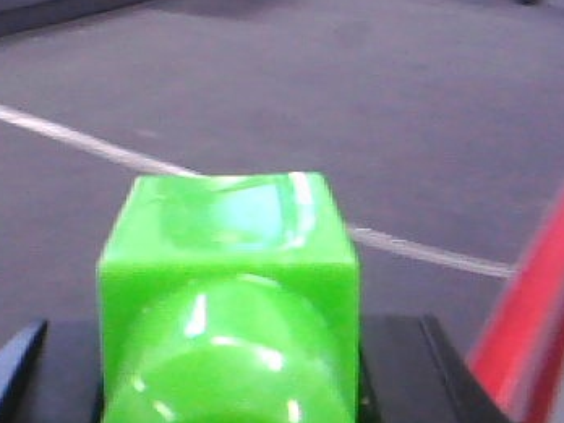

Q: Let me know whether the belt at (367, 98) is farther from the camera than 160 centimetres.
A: No.
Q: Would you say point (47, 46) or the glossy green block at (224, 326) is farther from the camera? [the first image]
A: Point (47, 46).
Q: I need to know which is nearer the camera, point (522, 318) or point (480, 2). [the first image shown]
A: Point (522, 318).
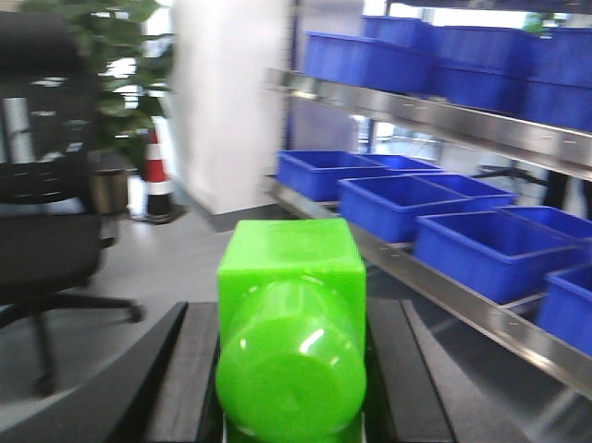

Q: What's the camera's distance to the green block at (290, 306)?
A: Approx. 8.4 centimetres.
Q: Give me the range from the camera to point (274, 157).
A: Approx. 258.7 centimetres.
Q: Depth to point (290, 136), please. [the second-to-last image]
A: Approx. 98.7 centimetres.
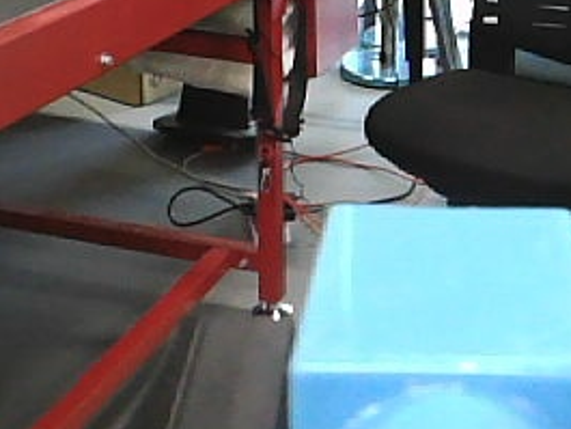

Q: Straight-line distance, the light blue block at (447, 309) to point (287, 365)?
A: Approx. 1.5 centimetres.
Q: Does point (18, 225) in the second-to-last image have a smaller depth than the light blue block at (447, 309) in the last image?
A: No.
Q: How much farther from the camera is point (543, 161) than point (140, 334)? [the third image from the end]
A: Approx. 89.0 centimetres.
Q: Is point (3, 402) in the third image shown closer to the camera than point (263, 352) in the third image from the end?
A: No.
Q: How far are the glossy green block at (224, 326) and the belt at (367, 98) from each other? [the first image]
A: Approx. 107.1 centimetres.
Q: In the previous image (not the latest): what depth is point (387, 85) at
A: Approx. 172.3 centimetres.
